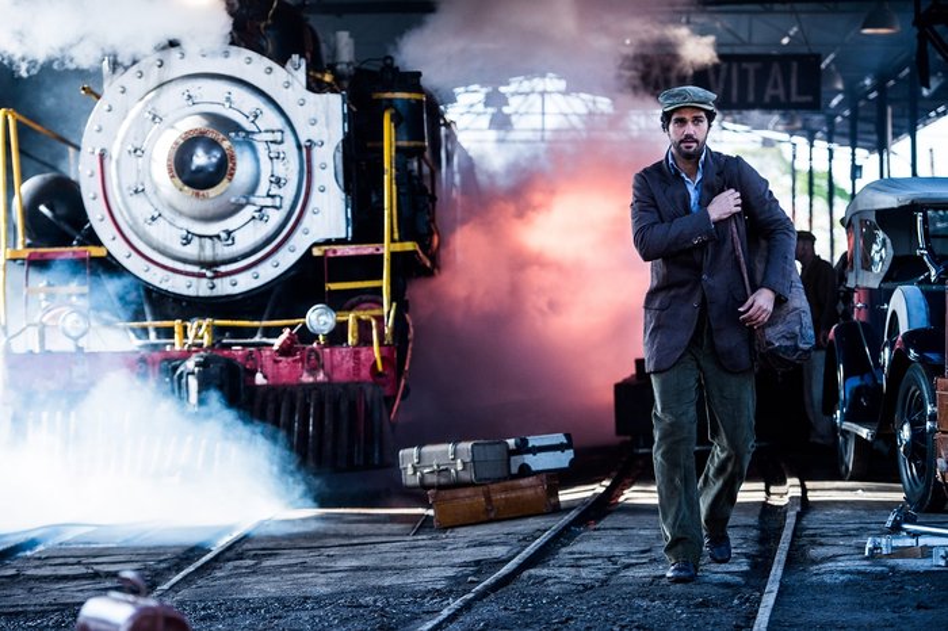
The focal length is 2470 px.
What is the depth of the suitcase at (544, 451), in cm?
1382.7
